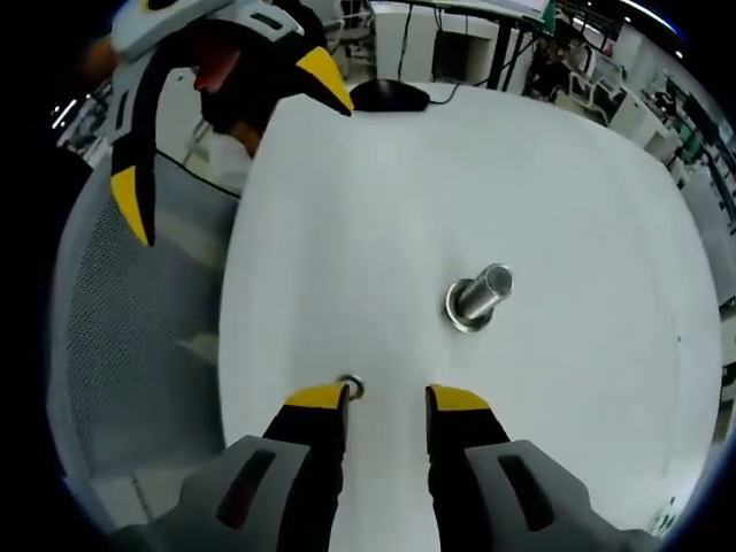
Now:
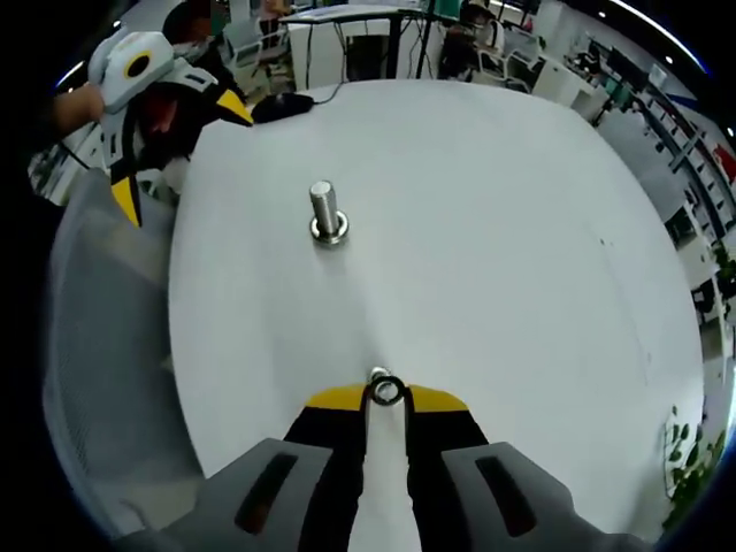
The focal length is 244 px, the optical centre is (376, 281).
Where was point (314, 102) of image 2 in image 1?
[430, 101]
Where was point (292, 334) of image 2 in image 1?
[397, 427]
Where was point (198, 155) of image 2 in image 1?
[270, 135]
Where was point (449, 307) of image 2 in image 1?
[559, 410]
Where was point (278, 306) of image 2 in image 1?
[384, 391]
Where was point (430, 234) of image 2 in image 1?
[562, 321]
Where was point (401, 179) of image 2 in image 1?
[539, 240]
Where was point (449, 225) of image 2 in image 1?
[578, 313]
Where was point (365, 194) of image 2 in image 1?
[502, 253]
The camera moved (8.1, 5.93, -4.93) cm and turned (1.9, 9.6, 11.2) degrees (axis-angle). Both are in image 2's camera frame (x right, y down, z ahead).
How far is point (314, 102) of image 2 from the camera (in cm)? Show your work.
In image 1: (430, 101)
Lens distortion: too large to triangulate
Depth by eye ≈ 32.7 cm
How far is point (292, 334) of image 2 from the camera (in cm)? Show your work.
In image 1: (397, 427)
Lens distortion: too large to triangulate
Depth by eye ≈ 19.6 cm
